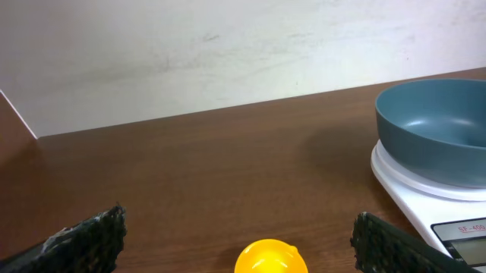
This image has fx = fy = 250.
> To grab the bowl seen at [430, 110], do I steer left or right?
right
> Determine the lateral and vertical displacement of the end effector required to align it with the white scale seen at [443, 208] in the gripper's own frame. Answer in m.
0.208 metres right, 0.106 metres down
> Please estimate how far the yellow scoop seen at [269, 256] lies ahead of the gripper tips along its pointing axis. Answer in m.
0.094 metres
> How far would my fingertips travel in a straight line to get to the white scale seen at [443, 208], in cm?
26.5 centimetres
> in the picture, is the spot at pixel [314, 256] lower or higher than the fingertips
lower
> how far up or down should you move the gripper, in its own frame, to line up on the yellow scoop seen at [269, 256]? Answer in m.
0.139 metres down
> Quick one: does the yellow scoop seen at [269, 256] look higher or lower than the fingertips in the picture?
lower
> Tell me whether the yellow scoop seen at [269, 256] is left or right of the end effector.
right
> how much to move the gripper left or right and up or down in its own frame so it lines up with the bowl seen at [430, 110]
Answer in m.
0.263 metres right, 0.045 metres down
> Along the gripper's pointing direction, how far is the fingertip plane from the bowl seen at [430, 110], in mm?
254 millimetres
